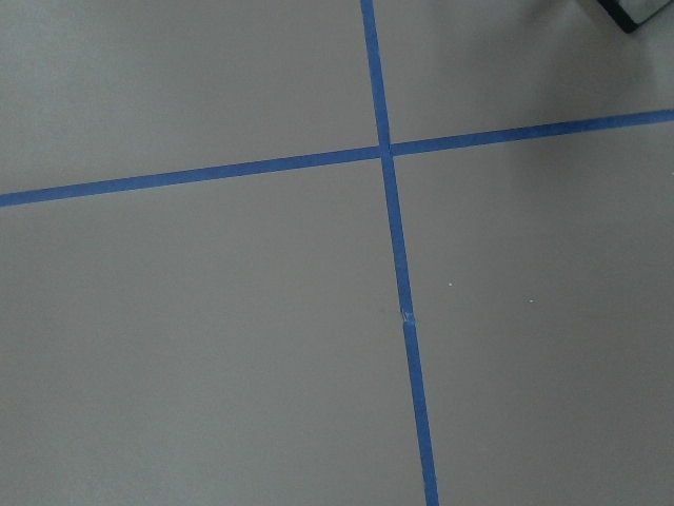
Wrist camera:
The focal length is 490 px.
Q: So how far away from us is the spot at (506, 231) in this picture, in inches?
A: The depth of the spot at (506, 231) is 15.6 in.
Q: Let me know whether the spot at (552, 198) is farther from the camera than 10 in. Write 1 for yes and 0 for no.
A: 1
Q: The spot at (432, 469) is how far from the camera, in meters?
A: The z-distance from the camera to the spot at (432, 469) is 0.390 m.
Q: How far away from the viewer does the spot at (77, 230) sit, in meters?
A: The distance between the lens and the spot at (77, 230) is 0.397 m.
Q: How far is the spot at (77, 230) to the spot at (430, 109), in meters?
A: The straight-line distance between the spot at (77, 230) and the spot at (430, 109) is 0.303 m.
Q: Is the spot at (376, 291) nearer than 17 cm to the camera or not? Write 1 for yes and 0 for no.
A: 0
